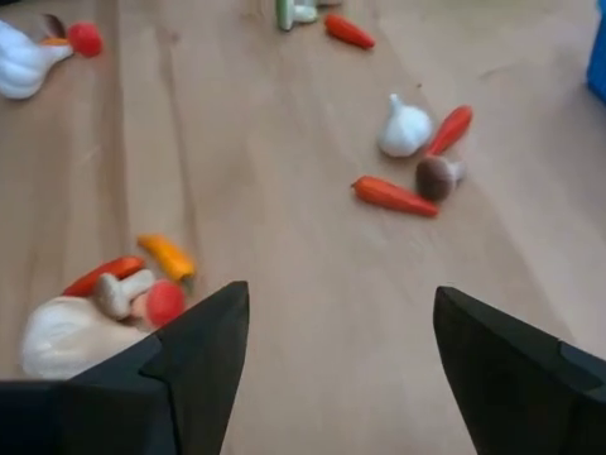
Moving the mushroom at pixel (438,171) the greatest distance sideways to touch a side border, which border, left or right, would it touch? Left.
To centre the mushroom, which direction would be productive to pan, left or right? Right.
